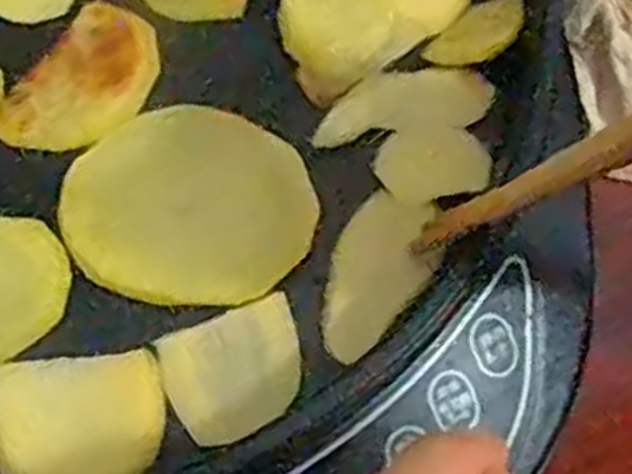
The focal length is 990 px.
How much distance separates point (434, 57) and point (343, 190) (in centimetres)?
5.4

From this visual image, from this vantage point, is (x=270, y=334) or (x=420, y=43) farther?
(x=420, y=43)

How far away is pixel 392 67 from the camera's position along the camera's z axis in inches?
12.15

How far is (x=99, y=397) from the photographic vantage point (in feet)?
0.886

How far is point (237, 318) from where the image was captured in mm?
281

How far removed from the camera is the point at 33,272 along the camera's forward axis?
0.287m

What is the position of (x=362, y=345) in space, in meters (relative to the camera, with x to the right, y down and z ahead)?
(0.013, 0.030, 0.275)

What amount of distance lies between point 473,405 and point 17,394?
0.398ft

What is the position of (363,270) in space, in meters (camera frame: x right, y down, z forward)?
(0.014, 0.010, 0.284)

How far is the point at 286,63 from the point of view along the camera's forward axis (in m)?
0.310

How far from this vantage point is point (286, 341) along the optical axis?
0.279m

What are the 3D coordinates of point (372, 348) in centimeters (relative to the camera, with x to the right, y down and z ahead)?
(1.6, 3.1, 27.4)

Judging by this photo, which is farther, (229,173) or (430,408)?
(229,173)

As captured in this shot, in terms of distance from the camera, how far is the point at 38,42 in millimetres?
319

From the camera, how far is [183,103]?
0.995ft

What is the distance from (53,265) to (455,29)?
14.2 centimetres

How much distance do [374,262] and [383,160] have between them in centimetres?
3.3

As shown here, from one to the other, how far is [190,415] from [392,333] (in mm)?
59

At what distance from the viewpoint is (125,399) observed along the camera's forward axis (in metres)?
0.270

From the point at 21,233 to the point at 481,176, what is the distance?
135 mm
